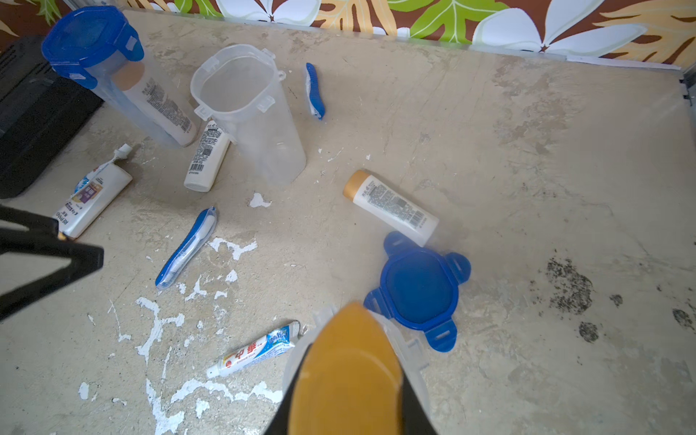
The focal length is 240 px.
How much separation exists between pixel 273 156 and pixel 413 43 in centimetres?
32.5

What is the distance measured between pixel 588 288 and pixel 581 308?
0.024 meters

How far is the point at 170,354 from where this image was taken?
0.280m

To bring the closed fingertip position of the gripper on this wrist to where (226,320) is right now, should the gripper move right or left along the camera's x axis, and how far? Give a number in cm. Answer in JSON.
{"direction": "left", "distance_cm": 14.2}

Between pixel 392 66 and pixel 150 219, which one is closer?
pixel 150 219

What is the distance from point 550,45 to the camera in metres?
0.406

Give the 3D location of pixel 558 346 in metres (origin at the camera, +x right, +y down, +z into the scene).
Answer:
(0.221, 0.126, 0.253)

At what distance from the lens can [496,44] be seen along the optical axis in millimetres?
424

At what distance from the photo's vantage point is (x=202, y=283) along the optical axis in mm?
305

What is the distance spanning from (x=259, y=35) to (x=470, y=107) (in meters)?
0.399

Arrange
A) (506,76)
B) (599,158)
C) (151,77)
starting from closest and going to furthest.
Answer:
(151,77)
(599,158)
(506,76)

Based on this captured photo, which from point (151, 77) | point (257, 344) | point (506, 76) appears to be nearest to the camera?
point (257, 344)

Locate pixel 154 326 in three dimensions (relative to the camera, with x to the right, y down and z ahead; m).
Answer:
(-0.228, 0.122, 0.292)

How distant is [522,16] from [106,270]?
27.40 inches

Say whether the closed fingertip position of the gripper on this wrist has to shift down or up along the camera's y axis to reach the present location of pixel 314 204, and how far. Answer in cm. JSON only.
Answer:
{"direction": "up", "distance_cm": 6.6}

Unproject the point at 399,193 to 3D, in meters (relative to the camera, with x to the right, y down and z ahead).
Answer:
(0.071, -0.028, 0.326)

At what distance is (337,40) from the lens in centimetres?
44.0

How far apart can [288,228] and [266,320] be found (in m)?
0.106

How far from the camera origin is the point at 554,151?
1.083ft

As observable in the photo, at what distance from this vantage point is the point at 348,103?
0.386m

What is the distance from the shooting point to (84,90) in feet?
1.301

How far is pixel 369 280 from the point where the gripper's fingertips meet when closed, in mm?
198

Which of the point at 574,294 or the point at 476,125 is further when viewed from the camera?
the point at 476,125

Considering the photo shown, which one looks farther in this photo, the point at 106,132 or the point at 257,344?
the point at 106,132

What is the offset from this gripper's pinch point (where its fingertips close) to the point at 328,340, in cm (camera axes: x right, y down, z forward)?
(-0.6, -1.4, -1.7)

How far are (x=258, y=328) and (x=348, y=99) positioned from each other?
0.329m

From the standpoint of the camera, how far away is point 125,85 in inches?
11.03
